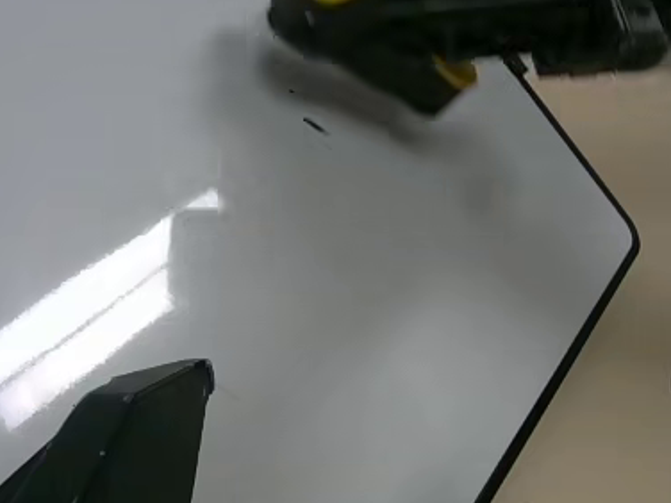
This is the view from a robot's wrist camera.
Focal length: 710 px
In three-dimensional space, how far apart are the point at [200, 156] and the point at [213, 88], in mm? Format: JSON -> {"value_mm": 26}
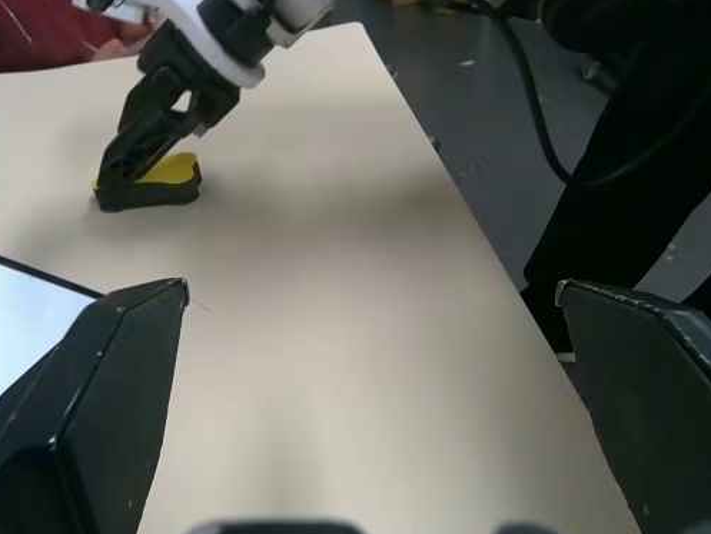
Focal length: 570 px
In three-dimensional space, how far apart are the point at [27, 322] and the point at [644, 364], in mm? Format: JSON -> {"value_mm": 244}
